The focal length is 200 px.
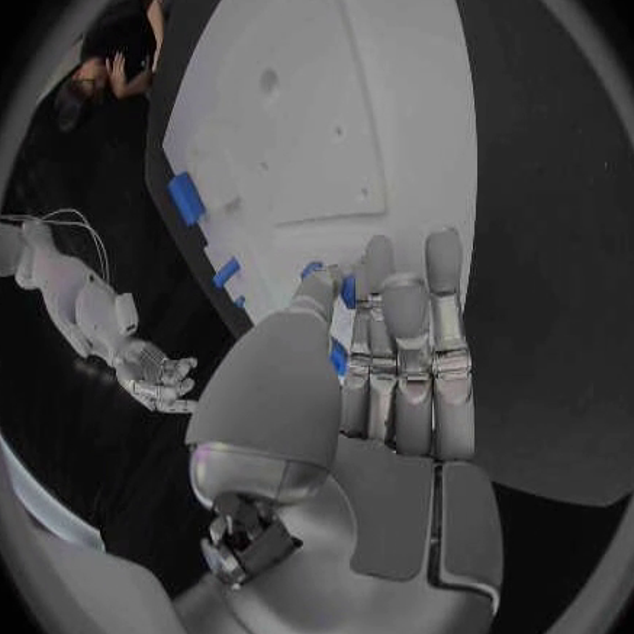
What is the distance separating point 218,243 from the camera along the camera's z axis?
0.289 metres

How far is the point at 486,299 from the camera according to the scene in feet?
0.311

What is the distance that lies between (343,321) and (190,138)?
26.7 centimetres

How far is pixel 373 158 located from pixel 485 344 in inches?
5.13

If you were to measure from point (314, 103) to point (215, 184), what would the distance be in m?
0.131

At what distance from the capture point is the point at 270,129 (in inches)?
4.35

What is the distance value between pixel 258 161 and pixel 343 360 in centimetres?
18.3

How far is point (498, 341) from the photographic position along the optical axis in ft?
0.335

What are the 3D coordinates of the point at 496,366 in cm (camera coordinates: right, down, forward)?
(14.4, 3.1, 11.2)

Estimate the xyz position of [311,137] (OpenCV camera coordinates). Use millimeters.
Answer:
(-5, -86, 98)

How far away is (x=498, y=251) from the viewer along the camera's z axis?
0.076 m

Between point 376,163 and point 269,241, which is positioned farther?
point 269,241

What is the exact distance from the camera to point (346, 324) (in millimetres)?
201

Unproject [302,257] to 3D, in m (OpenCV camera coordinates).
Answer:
(-0.013, -0.043, 0.173)

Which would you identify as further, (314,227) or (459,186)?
(314,227)

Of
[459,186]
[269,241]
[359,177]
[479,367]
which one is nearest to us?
[459,186]

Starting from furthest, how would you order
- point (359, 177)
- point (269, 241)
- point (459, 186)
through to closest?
point (269, 241), point (359, 177), point (459, 186)

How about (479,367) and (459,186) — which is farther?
(479,367)

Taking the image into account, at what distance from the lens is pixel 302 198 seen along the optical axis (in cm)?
13.1

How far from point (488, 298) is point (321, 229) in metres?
0.126

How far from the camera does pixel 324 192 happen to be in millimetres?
118

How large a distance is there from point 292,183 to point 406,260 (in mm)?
91

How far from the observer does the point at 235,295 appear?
34.6cm
